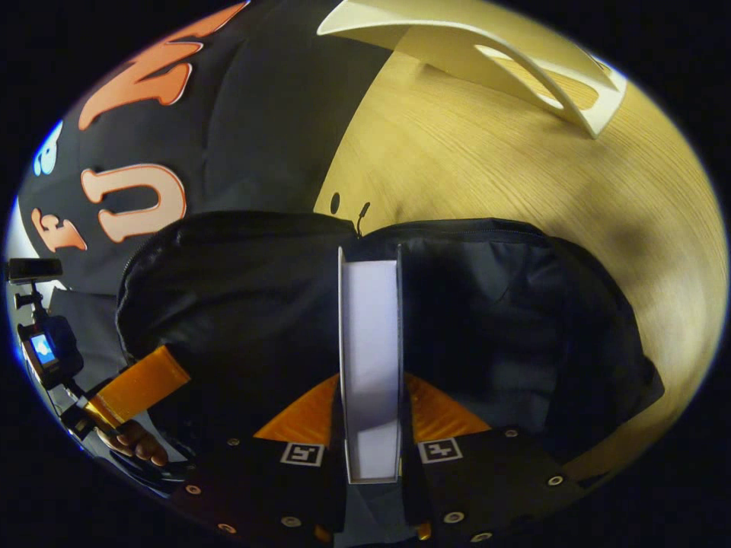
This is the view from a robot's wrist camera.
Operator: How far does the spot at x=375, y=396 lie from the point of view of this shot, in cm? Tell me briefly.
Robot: Estimated at 11.7 cm.
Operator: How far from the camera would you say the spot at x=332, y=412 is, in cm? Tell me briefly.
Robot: It's 10.1 cm away.
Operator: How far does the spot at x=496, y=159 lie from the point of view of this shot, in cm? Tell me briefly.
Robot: It's about 18.4 cm away.
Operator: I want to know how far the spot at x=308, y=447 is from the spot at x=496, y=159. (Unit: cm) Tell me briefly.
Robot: About 27.1 cm.
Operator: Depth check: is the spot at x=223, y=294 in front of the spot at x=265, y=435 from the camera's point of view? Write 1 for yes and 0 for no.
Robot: 0
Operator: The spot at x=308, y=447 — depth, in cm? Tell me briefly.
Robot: It's 6.5 cm away.
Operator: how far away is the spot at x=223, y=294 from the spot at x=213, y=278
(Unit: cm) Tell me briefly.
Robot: They're about 1.7 cm apart.
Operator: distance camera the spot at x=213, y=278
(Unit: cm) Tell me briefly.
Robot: It's roughly 15.3 cm from the lens.
